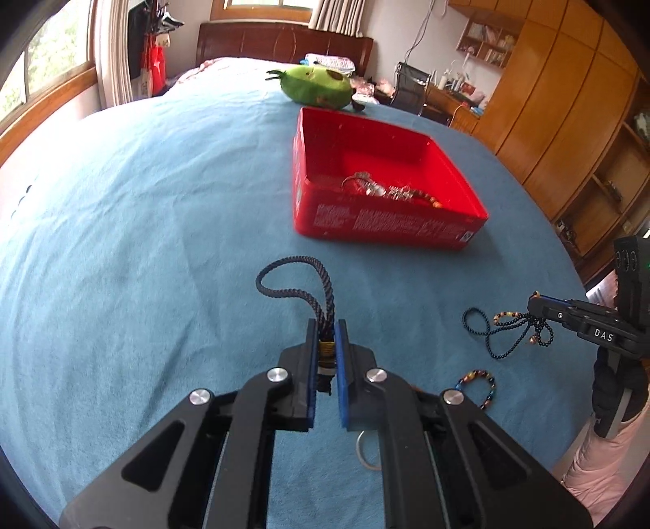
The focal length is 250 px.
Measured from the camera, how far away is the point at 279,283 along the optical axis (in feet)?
0.769

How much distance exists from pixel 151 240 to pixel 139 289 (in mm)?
61

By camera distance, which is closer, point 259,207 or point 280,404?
point 280,404

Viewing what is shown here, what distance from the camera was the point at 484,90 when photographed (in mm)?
1957

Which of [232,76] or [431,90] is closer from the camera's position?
[232,76]

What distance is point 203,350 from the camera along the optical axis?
7.14 inches

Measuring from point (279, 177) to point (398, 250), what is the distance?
18.8 cm

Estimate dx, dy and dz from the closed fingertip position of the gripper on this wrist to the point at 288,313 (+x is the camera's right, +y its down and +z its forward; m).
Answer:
(-0.033, 0.007, 0.089)

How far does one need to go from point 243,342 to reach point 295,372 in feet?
0.415

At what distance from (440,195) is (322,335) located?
14.66 inches

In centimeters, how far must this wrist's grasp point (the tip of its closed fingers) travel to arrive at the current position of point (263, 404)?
6.9

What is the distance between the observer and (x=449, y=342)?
0.239m

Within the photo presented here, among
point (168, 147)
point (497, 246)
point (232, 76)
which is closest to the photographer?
point (168, 147)

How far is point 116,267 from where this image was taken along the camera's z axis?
19.6 cm

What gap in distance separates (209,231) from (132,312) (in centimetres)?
12.0

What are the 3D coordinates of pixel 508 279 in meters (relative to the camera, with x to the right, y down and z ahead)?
(0.294, 0.019, 0.324)

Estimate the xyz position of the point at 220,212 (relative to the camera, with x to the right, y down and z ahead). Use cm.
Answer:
(-12.2, -6.3, 26.8)

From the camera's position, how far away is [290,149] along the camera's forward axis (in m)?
0.375

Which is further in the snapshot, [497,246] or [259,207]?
[497,246]

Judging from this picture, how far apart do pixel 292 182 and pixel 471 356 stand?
0.314 meters

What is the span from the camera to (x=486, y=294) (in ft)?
0.958

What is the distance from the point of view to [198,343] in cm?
18.3

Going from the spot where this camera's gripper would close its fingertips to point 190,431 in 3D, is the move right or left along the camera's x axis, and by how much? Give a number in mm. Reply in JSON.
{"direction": "left", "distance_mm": 37}

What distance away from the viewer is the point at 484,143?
1651 millimetres

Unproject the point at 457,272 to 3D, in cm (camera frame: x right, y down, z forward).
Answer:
(17.6, 0.7, 30.1)

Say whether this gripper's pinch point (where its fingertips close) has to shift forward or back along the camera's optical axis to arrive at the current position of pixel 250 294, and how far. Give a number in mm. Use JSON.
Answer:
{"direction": "forward", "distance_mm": 90}

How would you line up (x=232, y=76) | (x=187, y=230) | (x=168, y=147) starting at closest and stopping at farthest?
1. (x=187, y=230)
2. (x=168, y=147)
3. (x=232, y=76)
